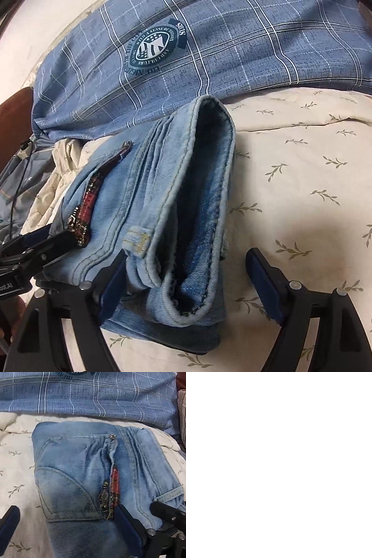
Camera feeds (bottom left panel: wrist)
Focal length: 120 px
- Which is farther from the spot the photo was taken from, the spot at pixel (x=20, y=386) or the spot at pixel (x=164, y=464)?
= spot at pixel (x=20, y=386)
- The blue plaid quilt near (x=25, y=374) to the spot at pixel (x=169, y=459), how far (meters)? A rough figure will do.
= 0.44
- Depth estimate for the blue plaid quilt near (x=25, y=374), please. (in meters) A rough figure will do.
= 0.21
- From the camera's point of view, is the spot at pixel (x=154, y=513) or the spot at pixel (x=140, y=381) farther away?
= spot at pixel (x=140, y=381)
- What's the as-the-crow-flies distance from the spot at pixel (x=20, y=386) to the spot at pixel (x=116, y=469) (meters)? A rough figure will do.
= 0.29
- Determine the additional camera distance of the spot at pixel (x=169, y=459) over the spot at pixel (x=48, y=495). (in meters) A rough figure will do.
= 0.22
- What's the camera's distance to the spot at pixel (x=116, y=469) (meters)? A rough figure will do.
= 0.14
